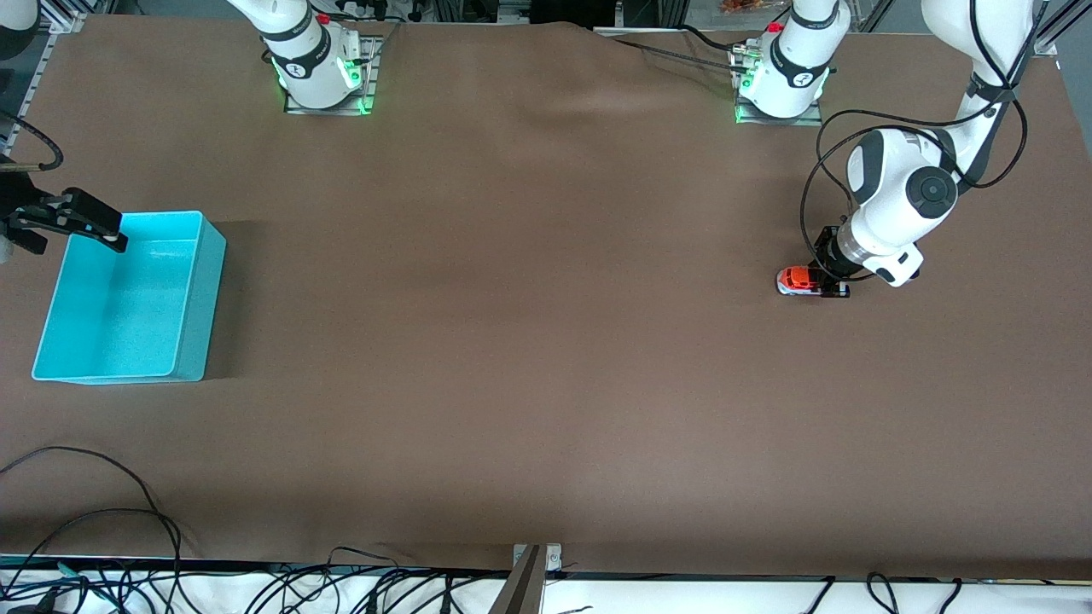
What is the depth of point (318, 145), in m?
1.23
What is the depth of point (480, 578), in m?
0.95
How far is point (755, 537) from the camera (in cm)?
96.7
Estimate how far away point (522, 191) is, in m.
1.19
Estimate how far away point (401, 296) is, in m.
1.11
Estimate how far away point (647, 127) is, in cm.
123.4
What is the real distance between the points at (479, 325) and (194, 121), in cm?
81.9
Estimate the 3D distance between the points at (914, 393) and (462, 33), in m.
1.23
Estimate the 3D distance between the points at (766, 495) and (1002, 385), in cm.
51.7
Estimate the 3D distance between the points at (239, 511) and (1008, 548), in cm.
134.9
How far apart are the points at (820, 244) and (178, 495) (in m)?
1.25
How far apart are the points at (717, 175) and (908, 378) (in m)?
0.55
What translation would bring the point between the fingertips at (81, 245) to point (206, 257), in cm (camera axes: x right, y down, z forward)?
-11.4, -2.3, 43.2
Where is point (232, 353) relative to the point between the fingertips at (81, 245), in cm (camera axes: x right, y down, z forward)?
-5.4, 16.3, 41.4
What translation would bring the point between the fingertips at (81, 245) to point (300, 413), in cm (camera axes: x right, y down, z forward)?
9.4, 27.2, 37.8
